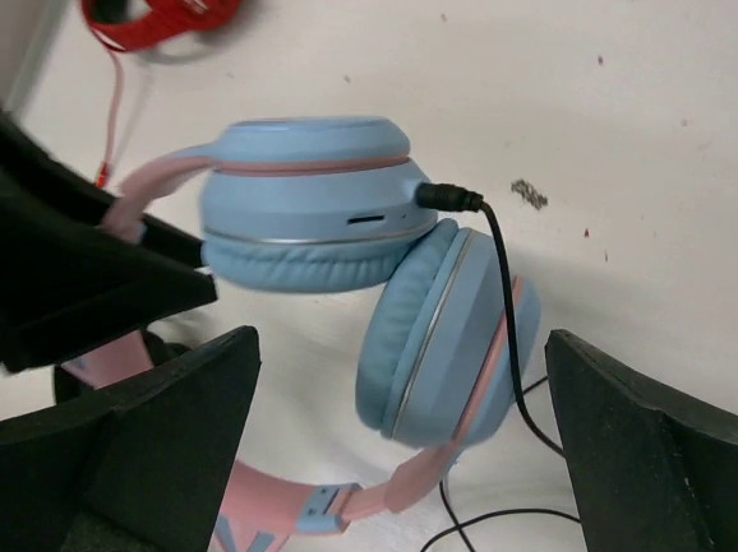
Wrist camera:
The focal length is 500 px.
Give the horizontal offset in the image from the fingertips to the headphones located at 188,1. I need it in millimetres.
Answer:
left: 192 millimetres
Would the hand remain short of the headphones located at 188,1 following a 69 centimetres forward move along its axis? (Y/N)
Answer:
N
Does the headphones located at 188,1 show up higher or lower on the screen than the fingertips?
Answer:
higher
